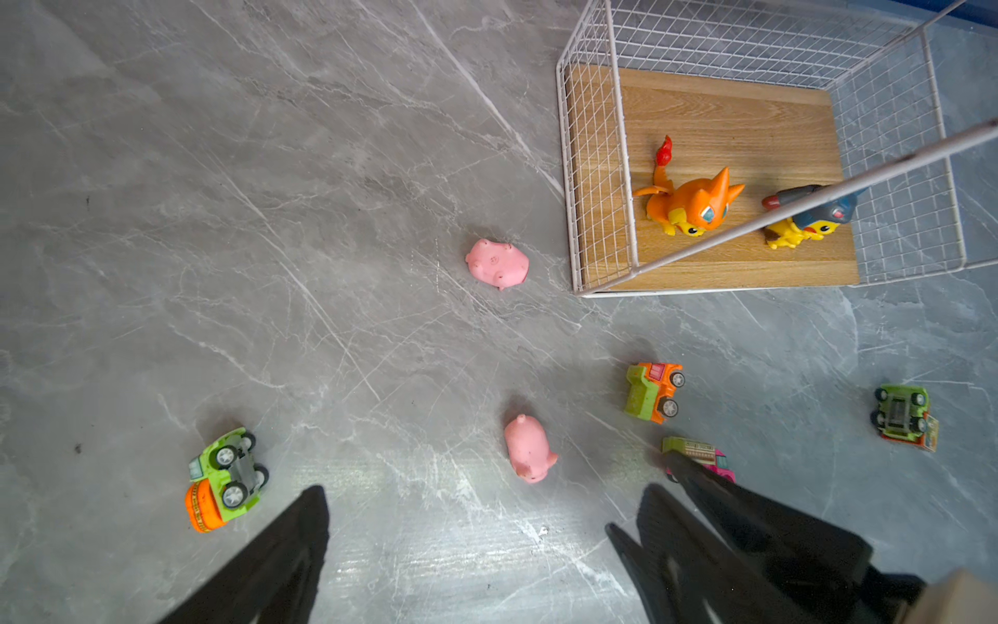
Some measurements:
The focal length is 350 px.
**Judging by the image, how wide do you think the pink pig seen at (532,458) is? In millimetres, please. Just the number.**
30

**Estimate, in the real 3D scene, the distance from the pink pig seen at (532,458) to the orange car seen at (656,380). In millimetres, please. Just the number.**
114

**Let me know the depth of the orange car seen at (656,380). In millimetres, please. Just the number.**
274

